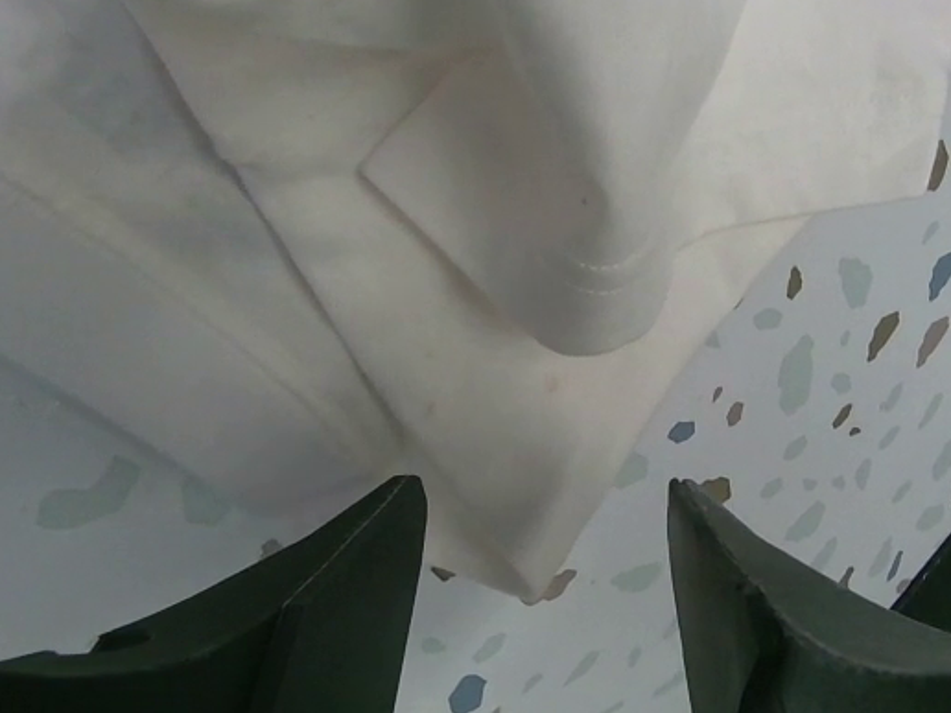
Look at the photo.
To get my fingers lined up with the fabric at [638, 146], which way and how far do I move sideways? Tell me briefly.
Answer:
Roughly 1.7 cm right for the fabric.
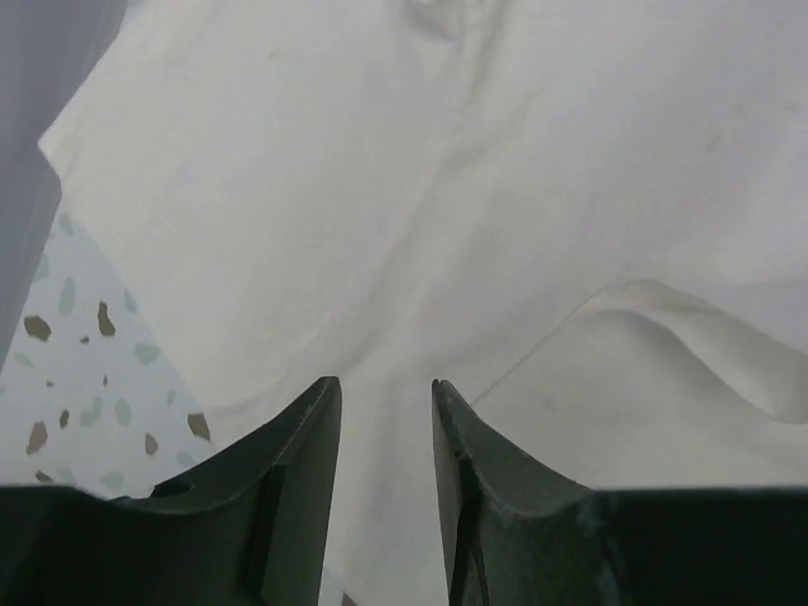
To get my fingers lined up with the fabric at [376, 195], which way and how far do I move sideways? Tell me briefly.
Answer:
Roughly 0.7 cm left for the fabric at [376, 195].
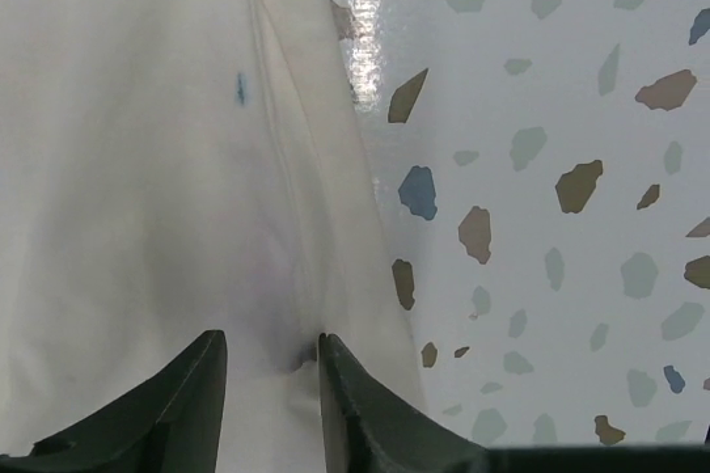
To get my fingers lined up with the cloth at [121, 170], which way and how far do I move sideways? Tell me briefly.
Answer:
Roughly 4.3 cm left for the cloth.
